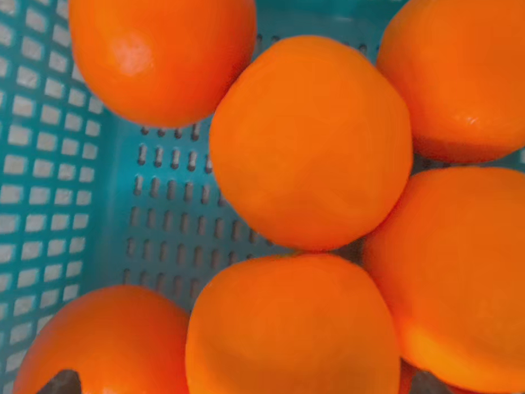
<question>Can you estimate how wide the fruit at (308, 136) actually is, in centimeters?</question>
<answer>7.2</answer>
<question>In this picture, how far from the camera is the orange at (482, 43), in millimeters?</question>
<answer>136</answer>
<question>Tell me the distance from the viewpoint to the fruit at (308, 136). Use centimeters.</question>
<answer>13.4</answer>
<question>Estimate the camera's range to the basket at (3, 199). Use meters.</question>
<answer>0.159</answer>
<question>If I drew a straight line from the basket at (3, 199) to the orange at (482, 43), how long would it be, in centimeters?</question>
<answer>19.5</answer>
